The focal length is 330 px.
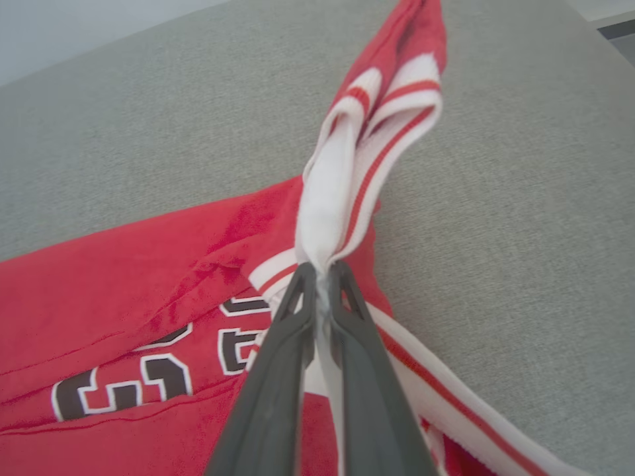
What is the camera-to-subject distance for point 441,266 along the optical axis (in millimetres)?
179

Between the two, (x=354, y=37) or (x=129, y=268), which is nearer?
(x=129, y=268)

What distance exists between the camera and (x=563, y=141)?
7.92 inches

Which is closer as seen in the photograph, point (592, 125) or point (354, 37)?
point (592, 125)

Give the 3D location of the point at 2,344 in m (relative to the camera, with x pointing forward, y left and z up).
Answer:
(0.194, 0.191, -0.065)

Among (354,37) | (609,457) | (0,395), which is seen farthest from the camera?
(354,37)

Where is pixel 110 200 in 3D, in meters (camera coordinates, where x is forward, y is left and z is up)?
(0.234, 0.144, 0.026)

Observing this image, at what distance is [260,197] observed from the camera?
0.684ft

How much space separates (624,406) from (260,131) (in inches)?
10.58

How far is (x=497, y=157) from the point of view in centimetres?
20.2

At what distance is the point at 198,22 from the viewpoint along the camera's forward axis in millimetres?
333

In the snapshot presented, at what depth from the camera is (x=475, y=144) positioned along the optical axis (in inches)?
8.17

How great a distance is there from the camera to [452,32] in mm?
262

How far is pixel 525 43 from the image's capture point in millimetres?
247

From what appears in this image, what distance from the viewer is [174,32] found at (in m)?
0.33

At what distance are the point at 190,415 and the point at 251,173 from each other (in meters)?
0.15

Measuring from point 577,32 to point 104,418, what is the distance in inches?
16.71

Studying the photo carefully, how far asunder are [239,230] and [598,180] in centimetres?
22.1

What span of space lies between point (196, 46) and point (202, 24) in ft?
0.13

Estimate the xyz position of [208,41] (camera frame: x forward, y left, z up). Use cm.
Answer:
(30.7, 9.8, 17.7)

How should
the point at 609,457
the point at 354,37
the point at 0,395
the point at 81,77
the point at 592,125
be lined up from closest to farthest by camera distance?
the point at 609,457 < the point at 0,395 < the point at 592,125 < the point at 354,37 < the point at 81,77

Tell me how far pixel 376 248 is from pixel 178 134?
0.565 ft

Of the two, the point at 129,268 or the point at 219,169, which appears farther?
the point at 219,169
